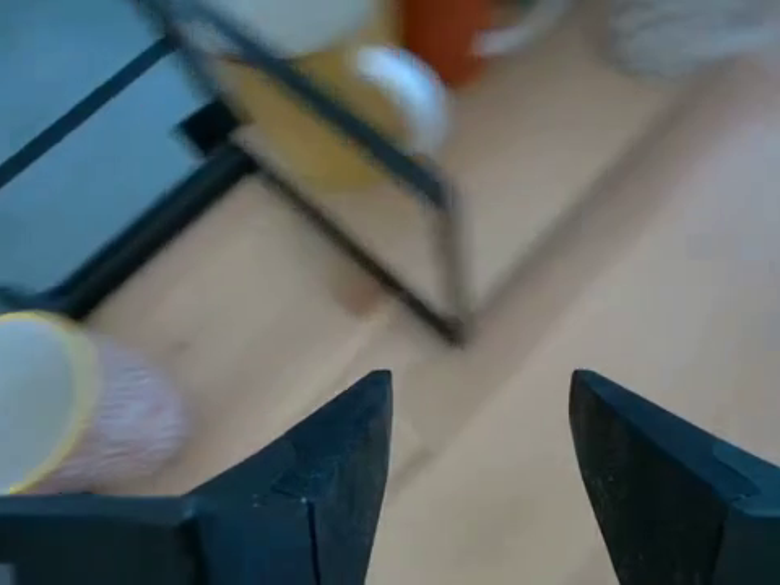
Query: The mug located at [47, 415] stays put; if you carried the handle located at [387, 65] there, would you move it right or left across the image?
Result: left
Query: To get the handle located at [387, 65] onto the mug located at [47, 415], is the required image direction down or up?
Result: down
